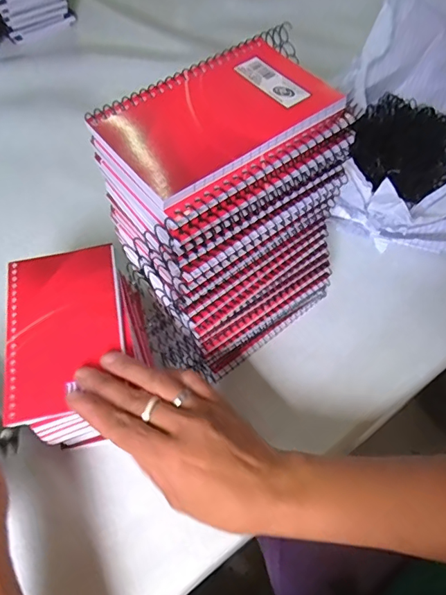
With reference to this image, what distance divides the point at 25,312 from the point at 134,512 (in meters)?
0.17

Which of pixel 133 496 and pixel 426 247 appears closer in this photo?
pixel 133 496

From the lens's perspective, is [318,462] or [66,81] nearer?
[318,462]

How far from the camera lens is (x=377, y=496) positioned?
11.29 inches

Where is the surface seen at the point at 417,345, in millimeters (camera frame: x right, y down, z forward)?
(175, 43, 424)

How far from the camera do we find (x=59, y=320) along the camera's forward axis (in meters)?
0.34

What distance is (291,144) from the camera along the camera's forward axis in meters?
0.26

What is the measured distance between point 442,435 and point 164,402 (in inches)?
44.35

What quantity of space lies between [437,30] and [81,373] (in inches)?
19.66

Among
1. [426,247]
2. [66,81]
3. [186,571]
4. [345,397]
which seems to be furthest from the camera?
[66,81]

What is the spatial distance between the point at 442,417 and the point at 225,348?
0.98m

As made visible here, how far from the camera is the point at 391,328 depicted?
42.8cm

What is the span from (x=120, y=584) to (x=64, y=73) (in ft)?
1.94

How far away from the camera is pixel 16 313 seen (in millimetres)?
345

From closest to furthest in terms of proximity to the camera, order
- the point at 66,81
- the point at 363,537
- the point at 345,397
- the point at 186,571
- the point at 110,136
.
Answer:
the point at 110,136 < the point at 363,537 < the point at 186,571 < the point at 345,397 < the point at 66,81

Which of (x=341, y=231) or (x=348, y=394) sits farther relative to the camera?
(x=341, y=231)

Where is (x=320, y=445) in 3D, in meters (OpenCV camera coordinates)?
(0.077, 0.117, 0.372)

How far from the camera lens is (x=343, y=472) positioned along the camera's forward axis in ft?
0.97

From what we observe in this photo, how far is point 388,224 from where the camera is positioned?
45.2 centimetres

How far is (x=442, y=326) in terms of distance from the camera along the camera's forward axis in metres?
0.44

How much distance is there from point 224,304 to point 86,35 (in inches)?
20.32

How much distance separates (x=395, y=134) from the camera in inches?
18.64

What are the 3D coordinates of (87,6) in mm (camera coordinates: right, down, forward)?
(-200, -430, 698)
